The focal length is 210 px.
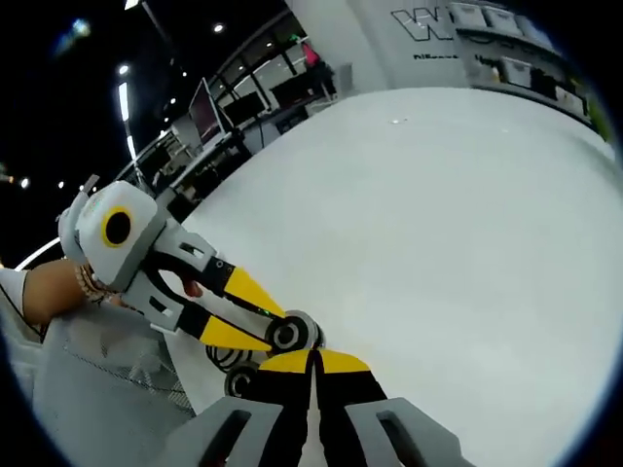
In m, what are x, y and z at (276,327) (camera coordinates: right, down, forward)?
(-0.027, 0.059, 0.142)

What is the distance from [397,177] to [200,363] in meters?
0.31

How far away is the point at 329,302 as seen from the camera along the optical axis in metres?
0.16

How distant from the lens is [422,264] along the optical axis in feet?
0.48

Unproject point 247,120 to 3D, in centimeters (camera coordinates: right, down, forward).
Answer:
(-84.5, -161.4, 216.3)

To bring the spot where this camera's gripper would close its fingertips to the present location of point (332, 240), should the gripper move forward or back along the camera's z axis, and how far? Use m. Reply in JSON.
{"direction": "forward", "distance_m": 0.080}

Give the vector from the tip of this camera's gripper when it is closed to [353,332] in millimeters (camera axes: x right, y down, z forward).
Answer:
(24, -1, 11)

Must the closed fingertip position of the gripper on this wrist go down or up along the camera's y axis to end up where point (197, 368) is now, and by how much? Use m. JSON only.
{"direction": "down", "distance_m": 0.064}

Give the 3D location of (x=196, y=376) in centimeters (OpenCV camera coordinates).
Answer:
(-12.1, 13.2, 15.6)

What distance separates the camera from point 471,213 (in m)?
0.15

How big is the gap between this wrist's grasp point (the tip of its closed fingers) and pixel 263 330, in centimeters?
6.4

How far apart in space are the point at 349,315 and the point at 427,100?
0.66 metres

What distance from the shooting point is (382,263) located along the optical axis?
0.16 m

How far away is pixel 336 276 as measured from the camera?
17.5 cm

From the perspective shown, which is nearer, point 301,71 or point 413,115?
point 413,115

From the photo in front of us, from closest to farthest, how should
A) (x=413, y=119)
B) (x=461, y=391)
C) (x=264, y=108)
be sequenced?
(x=461, y=391) < (x=413, y=119) < (x=264, y=108)

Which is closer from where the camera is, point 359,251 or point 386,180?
point 359,251

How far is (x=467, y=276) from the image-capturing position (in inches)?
4.81

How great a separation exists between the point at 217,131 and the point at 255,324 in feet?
2.33

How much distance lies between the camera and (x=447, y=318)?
11.2 cm

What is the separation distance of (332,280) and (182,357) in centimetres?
19.6

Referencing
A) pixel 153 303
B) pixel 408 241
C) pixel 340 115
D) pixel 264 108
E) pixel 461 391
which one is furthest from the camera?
pixel 264 108

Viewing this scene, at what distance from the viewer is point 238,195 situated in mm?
411

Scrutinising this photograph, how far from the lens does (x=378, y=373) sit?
110mm

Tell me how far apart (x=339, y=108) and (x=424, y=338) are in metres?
0.85

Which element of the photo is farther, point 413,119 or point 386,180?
point 413,119

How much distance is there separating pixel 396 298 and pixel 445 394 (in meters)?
0.08
